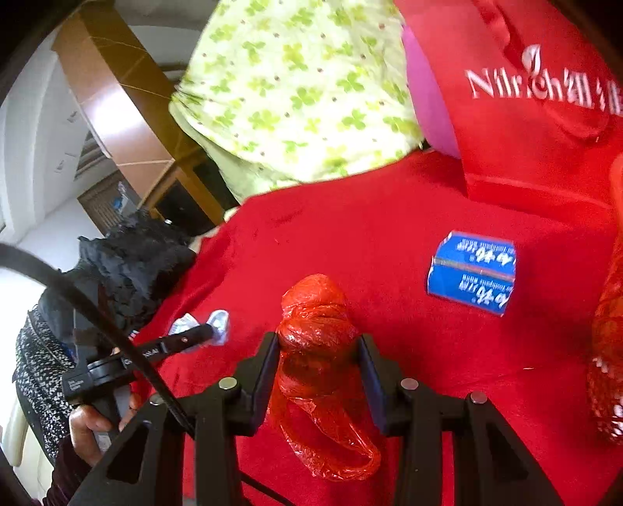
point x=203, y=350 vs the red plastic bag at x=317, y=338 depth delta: 31.6 cm.
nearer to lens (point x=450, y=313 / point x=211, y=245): Point x=450, y=313.
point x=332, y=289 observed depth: 14.2 cm.
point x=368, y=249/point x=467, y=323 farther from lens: Point x=368, y=249.
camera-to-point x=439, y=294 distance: 23.5 cm.
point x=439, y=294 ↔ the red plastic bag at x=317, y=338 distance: 18.0 cm.
